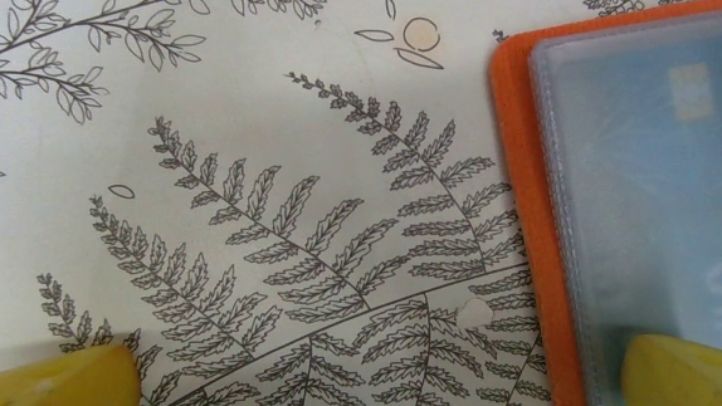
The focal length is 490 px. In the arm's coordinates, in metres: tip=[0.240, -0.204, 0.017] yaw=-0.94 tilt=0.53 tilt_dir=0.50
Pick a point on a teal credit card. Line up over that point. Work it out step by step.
Teal credit card: at (654, 108)
Spot straight below the gripper: (376, 358)
Gap right in the picture ~ 0.053 m
Gap up in the picture ~ 0.048 m
Picture right, in the arm's axes = (cos(yaw), sin(yaw)) = (cos(-0.94), sin(-0.94)) = (0.590, -0.808)
Picture up, in the arm's axes = (-sin(yaw), cos(yaw)) = (0.808, 0.590)
Move = gap right * picture right + gap up * picture up = 0.053 * (0.590, -0.808) + 0.048 * (0.808, 0.590) = (0.070, -0.015) m
Goal = tip + move = (0.240, -0.204) + (0.070, -0.015) = (0.310, -0.219) m
Length of the move = sqrt(0.070**2 + (-0.015)**2) = 0.072 m
Lined up before moving (within 0.02 m)? 0.072 >= 0.02, so no
